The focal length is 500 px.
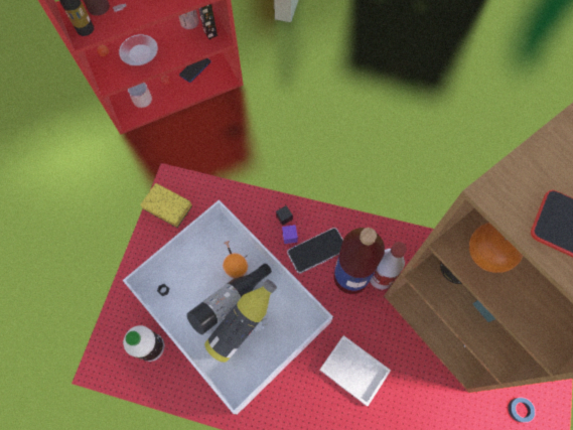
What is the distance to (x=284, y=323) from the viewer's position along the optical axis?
3.980 ft

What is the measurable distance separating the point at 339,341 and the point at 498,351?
1.144 ft

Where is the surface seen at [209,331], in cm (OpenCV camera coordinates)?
(-18.3, 27.9, 120.1)

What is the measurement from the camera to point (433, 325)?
1.201 m

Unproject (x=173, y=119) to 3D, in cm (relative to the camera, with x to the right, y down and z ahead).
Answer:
(-48.9, -41.4, 216.5)

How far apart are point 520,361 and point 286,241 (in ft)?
1.900

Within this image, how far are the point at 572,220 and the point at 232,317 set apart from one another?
0.714 m

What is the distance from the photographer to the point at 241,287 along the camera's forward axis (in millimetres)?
1168

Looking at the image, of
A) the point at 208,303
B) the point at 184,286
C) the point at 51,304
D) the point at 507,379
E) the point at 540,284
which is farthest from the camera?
the point at 51,304

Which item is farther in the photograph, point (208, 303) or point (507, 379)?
point (208, 303)

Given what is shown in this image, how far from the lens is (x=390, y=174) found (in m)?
2.053

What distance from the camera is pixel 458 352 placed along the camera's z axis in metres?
1.177

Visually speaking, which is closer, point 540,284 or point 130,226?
point 540,284

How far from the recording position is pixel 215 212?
4.214ft

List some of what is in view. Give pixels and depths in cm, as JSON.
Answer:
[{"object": "tray", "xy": [354, 371], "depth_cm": 117.1}, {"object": "bottle", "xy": [357, 260], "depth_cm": 101.4}]

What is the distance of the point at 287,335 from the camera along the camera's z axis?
120.2 centimetres

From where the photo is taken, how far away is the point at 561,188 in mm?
663

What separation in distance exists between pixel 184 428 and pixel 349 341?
0.841 m
